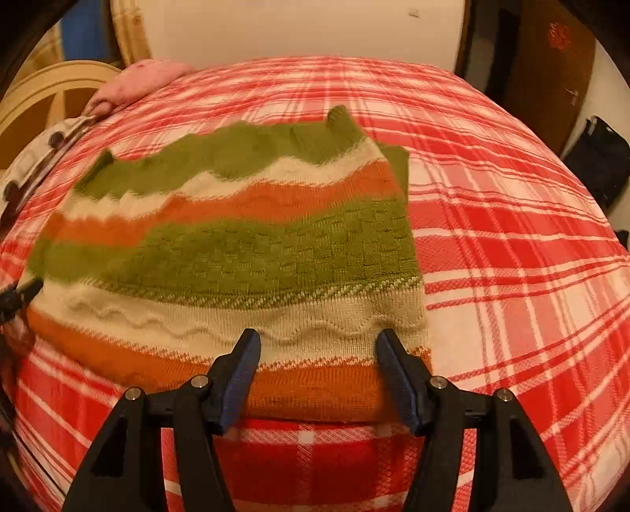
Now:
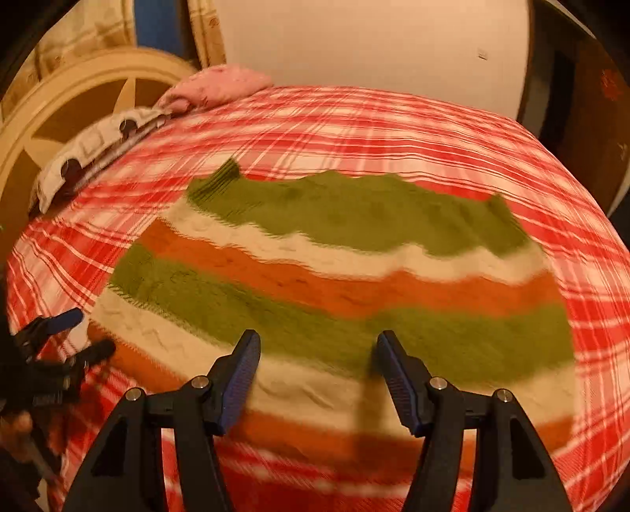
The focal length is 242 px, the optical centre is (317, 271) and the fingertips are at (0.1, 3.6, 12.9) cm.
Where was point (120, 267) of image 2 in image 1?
[31, 257]
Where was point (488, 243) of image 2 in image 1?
[310, 154]
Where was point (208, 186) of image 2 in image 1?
[89, 175]
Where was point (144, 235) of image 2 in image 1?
[44, 229]
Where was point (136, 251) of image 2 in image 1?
[40, 242]
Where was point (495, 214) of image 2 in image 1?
[334, 127]
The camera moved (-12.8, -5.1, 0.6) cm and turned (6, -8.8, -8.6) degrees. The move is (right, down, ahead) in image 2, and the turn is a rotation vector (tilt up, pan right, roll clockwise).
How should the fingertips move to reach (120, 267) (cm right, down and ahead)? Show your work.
Same point in image 1: (31, 257)
Lens distortion: too large to triangulate
Estimated depth: about 17.1 cm
Right of the camera: about -18.5 cm
Down from the camera: about -0.4 cm
Offset = (right, down, depth) - fingertips = (-18.5, -0.4, 17.1) - (0.1, 3.6, 12.9) = (-18.6, -4.0, 4.2) cm
Would the fingertips close on that exact spot? no
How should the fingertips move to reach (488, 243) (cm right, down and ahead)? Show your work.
Same point in image 1: (310, 154)
Lens distortion: too large to triangulate
Estimated depth: about 19.8 cm
Right of the camera: about 17.2 cm
Down from the camera: about -2.8 cm
Offset = (right, down, depth) - fingertips = (17.2, -2.8, 19.8) - (0.1, 3.6, 12.9) = (17.1, -6.4, 6.9) cm
Would the fingertips close on that exact spot? no
